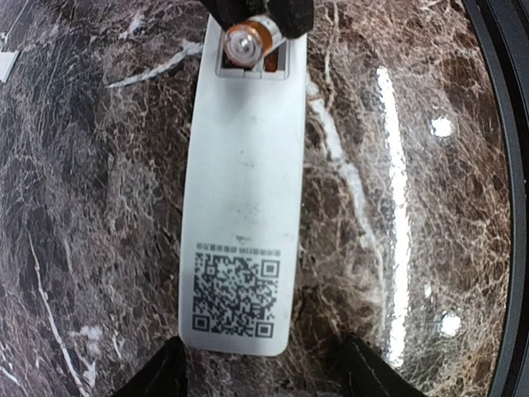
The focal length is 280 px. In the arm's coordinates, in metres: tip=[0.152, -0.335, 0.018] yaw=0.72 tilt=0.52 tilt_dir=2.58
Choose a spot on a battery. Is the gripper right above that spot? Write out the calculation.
Battery: at (254, 37)
Where the gripper would land: (264, 349)
Gap right in the image ≈ 0.006 m (measured parallel to the ground, though from here the point appears left of the landing spot)
Gap up in the image ≈ 0.085 m
Image right, in the arm's axes = (cos(yaw), sin(yaw)) = (cos(0.72), sin(0.72)) = (0.752, 0.659)
Image up, in the arm's axes = (-sin(yaw), cos(yaw)) = (-0.659, 0.752)
Move = gap right × image right + gap up × image up = 0.006 × (0.752, 0.659) + 0.085 × (-0.659, 0.752) = (-0.052, 0.068) m
Target = tip + move = (0.152, -0.335) + (-0.052, 0.068) = (0.100, -0.267) m
Distance to move = √((-0.052)² + 0.068²) = 0.086 m
Lined up (within 0.02 m)? 0.086 ≥ 0.02, so no
